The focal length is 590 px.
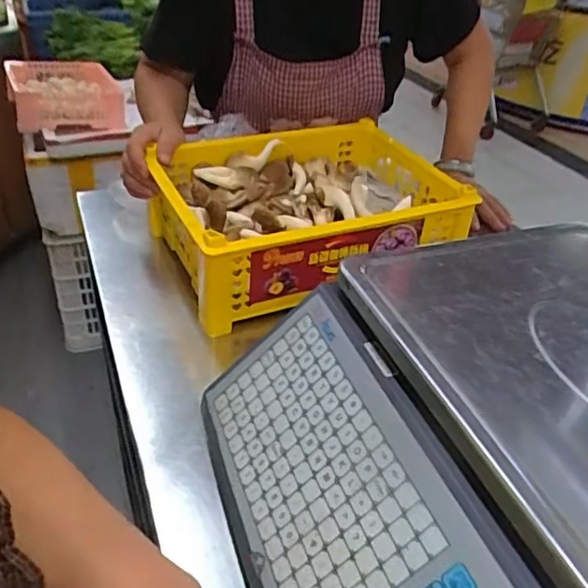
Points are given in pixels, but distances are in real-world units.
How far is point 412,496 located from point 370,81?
0.716 m

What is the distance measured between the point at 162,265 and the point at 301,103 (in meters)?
0.338

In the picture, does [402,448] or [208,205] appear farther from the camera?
[208,205]

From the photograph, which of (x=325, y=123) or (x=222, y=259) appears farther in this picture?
(x=325, y=123)

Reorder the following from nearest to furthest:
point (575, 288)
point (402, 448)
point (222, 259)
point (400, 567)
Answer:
point (400, 567) → point (402, 448) → point (575, 288) → point (222, 259)

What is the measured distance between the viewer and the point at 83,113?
167.9 centimetres

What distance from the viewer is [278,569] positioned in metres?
0.381

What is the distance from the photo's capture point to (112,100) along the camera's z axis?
1.716 metres

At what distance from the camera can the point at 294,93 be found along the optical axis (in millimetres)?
885

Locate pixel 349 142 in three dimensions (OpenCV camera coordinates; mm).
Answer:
(83, -229, 887)

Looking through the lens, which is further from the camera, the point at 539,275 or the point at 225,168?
the point at 225,168

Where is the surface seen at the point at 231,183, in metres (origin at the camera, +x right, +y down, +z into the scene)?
(-0.083, -0.146, 0.777)

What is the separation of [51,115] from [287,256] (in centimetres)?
134.6

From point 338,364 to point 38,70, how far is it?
1817mm

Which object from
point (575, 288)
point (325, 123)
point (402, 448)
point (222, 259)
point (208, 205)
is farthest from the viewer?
point (325, 123)

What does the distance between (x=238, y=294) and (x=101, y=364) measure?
162.5 centimetres

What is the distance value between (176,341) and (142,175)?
22.7 centimetres

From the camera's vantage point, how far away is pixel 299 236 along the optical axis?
2.045 feet

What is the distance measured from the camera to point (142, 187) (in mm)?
754

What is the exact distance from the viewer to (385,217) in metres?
0.657

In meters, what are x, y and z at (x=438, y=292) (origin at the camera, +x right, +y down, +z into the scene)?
(0.108, -0.001, 0.442)

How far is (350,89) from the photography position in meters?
0.918

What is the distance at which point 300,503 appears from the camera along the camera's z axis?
1.299 feet
